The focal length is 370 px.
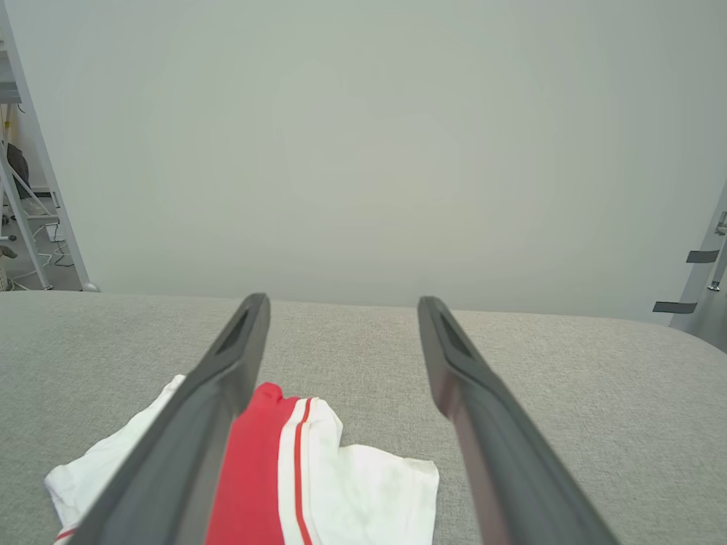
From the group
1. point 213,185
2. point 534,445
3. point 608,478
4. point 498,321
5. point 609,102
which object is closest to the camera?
point 534,445

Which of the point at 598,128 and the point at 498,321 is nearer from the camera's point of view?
the point at 498,321

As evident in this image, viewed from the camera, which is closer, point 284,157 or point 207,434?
point 207,434

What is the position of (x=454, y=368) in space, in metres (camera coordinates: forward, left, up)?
(0.084, -0.020, -0.021)

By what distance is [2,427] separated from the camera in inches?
10.71

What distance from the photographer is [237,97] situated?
1.928ft

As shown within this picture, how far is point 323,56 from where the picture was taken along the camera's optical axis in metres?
0.547

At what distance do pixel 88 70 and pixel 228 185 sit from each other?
0.313 meters

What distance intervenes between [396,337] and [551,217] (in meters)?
0.366

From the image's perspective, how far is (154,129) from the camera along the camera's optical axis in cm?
62.8

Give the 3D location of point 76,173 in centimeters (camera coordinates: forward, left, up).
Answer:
(69.0, 57.8, 20.0)

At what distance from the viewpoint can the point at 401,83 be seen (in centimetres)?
55.3

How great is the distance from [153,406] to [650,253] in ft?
2.378

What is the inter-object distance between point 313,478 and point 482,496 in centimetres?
16.7

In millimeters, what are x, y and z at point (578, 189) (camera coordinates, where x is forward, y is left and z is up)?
(593, -327, 127)

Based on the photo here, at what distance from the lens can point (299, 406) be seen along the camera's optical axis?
0.895 ft

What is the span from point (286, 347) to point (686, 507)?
32.9 cm

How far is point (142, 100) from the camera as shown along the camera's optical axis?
609 millimetres

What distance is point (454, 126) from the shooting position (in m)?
0.572

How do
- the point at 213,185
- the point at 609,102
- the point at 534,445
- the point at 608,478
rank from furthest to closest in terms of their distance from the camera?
the point at 213,185 → the point at 609,102 → the point at 608,478 → the point at 534,445

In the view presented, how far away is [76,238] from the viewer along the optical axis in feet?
2.496

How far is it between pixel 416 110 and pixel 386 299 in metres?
0.331

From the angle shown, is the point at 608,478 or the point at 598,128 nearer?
the point at 608,478
